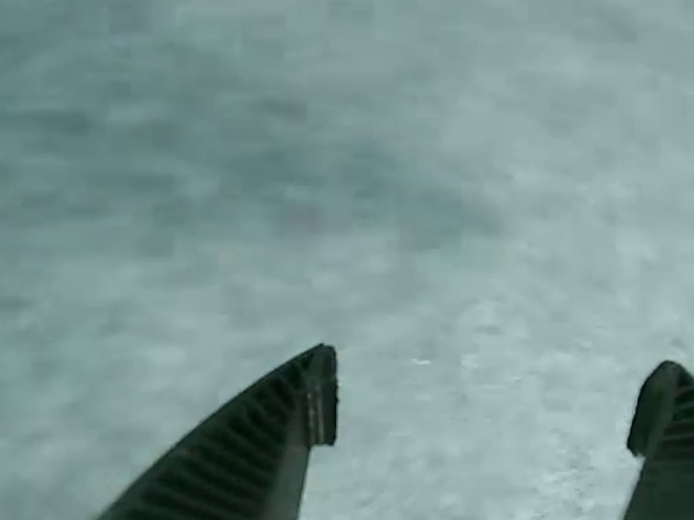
The range from the camera to point 256,363 is 16.8 cm.
Seen from the camera, point 563,233 lies at a depth of 15.3 cm.
Point 419,519 sits 18.4 cm from the camera.
The distance separating point 419,519 and point 627,80 is roughly 13.3 cm.
Looking through the camera, point 278,242 is about 15.6 cm away.
Point 592,242 is at a depth of 15.4 cm.
